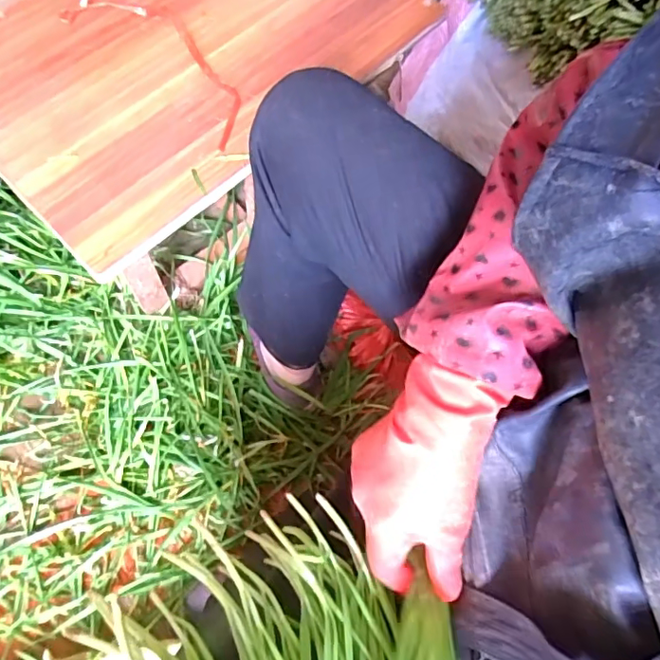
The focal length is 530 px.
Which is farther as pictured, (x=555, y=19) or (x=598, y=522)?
(x=555, y=19)

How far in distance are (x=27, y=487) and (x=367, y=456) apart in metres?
0.569

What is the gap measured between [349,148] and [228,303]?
1.367ft

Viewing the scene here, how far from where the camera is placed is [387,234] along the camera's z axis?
16.52 inches

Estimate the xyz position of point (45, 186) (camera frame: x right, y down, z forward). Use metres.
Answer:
(-0.295, -0.150, 0.530)

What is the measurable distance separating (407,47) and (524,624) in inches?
24.52

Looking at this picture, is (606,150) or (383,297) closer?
(606,150)

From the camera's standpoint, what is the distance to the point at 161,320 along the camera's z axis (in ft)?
2.497

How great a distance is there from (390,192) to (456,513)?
23.4cm

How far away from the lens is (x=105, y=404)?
2.410ft

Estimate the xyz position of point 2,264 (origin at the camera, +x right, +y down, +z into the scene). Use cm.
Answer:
(-44.4, -9.0, 69.6)

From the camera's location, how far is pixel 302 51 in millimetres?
629

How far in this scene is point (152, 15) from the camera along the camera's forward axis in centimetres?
61.6

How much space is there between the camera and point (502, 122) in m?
0.730

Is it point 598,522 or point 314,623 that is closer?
point 598,522

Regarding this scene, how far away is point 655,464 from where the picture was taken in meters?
0.203

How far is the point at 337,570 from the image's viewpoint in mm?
383

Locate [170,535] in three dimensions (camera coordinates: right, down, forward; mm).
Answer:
(-207, 263, 691)

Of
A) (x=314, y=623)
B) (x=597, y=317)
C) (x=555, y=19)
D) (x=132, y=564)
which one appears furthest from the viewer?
(x=132, y=564)

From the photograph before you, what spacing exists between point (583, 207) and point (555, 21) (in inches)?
19.99

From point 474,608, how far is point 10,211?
73.2cm

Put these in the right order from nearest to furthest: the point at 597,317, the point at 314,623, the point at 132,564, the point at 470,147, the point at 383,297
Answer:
the point at 597,317 < the point at 314,623 < the point at 383,297 < the point at 132,564 < the point at 470,147

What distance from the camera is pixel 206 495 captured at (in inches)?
26.90
